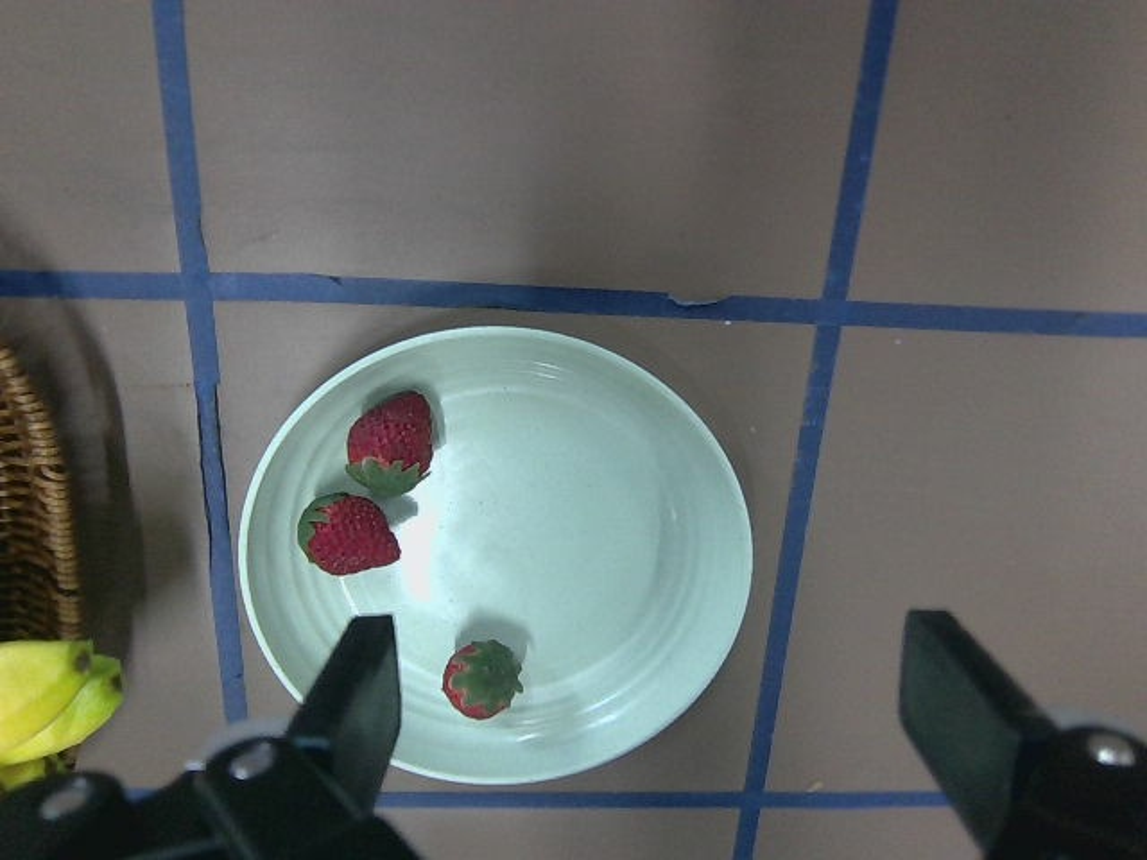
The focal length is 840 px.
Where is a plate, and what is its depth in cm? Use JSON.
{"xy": [570, 529], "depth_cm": 34.0}
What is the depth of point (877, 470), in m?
0.346
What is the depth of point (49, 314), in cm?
30.5
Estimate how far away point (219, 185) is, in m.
0.294
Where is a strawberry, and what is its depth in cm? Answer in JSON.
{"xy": [344, 529], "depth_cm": 30.9}
